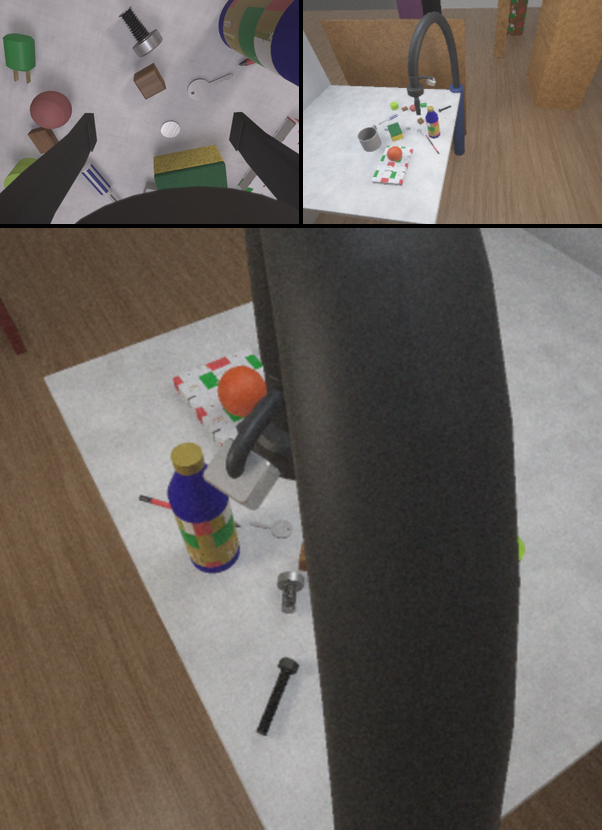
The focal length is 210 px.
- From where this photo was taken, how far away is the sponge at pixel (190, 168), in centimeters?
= 25.9
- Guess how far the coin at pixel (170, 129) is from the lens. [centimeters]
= 27.4
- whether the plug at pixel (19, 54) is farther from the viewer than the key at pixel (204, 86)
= No.
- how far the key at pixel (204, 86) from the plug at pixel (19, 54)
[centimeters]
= 19.6
